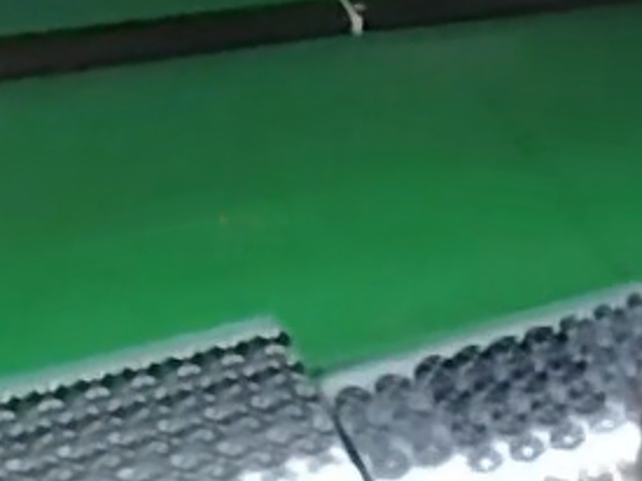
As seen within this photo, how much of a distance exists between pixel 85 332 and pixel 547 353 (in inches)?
8.59

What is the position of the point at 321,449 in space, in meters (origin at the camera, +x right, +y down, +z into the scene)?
(0.000, 0.074, 0.469)

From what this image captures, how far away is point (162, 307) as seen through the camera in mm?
618

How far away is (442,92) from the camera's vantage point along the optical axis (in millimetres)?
750

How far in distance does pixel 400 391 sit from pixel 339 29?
35.5 centimetres

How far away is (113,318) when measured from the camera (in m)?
0.612

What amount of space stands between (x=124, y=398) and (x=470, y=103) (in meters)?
0.330

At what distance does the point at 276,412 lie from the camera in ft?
1.561

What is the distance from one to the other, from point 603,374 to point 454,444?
2.70 inches

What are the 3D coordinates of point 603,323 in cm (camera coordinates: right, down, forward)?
(11.5, 3.4, 52.2)

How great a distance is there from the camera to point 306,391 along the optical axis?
48.4cm

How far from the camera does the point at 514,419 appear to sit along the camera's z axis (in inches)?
19.22

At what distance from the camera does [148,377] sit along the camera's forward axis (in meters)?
0.490

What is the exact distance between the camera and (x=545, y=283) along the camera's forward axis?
631 mm

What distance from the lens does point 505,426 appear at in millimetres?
486

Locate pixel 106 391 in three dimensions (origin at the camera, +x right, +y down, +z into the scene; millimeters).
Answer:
(-76, 54, 485)
